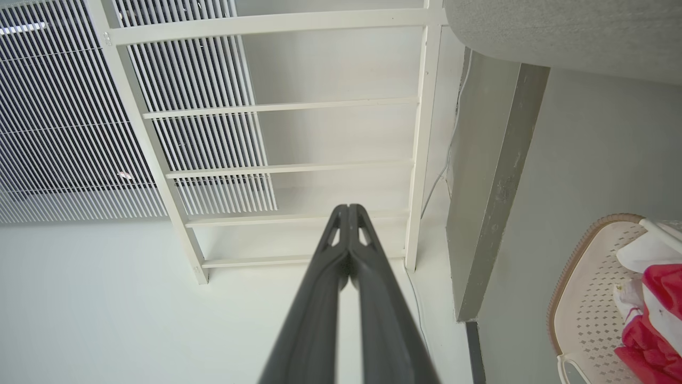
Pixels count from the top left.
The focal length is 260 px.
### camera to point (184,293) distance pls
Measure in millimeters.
1017 millimeters

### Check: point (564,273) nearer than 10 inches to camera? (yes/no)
No

